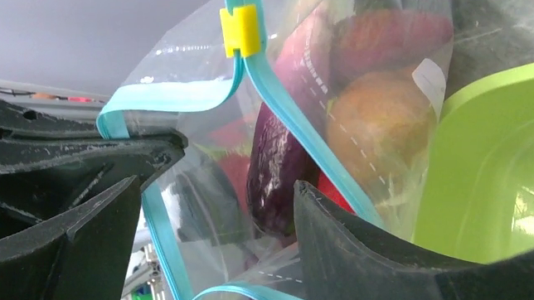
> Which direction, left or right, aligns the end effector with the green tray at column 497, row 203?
right
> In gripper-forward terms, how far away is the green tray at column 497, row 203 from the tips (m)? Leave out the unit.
0.047
